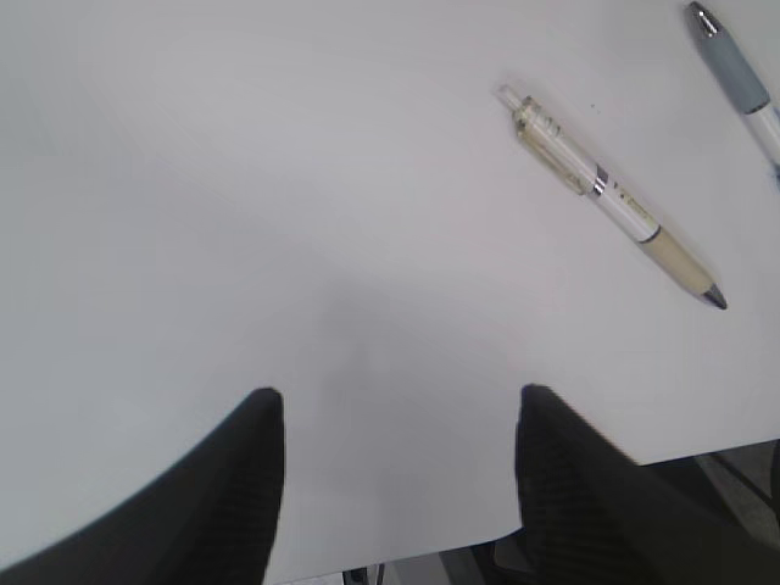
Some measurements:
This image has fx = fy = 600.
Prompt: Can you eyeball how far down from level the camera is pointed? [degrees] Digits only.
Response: 76

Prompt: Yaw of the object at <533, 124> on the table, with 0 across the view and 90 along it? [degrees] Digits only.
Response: 41

